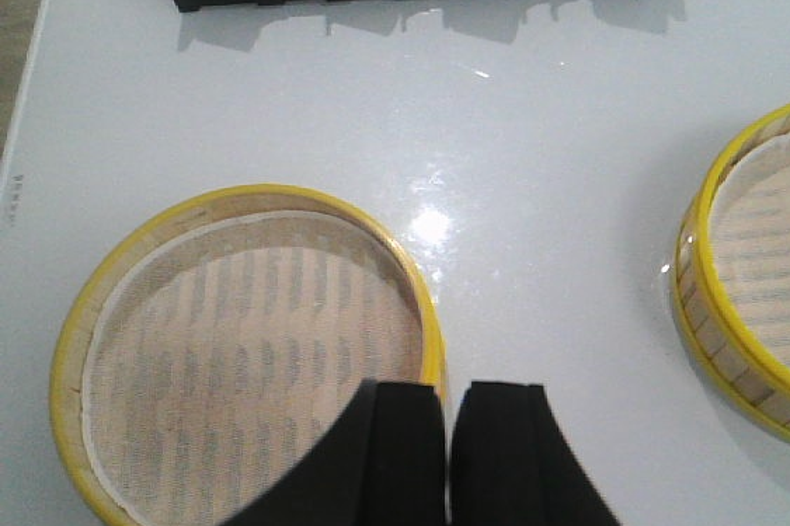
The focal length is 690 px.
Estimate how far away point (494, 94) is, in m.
0.53
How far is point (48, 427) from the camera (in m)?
0.46
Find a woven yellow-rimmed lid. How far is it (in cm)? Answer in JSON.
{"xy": [222, 335], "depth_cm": 44.4}
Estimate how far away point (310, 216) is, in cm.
45.7
